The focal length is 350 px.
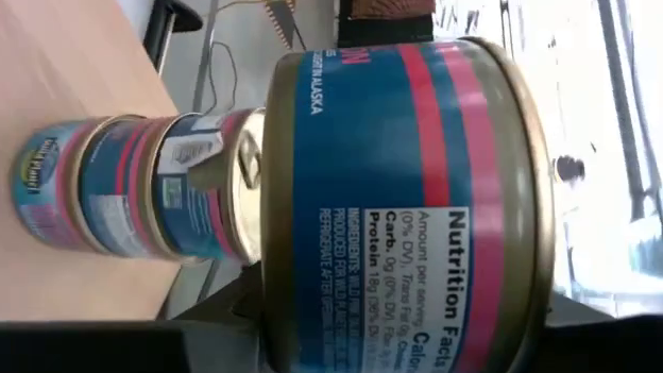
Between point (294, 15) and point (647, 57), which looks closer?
point (647, 57)

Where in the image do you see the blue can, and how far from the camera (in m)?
[403,203], 0.060 m

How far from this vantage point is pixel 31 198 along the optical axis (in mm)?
172

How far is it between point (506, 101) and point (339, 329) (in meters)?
0.053

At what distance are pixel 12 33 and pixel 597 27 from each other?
155.62 inches

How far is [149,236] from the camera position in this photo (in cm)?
15.9

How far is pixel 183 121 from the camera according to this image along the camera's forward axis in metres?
0.162

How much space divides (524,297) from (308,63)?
6.2 cm

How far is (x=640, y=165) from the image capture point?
265.2 cm

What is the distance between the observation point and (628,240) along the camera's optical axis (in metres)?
2.684

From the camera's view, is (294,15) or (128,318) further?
(294,15)

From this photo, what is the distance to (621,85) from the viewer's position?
278.2cm

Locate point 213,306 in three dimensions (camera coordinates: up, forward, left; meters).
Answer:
(-0.022, 0.063, 0.022)

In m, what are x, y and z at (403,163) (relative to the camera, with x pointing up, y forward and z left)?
(0.004, 0.061, -0.013)

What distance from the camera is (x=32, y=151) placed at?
0.176 metres

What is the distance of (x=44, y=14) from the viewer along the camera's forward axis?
0.624ft

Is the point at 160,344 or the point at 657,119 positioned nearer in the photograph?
the point at 160,344
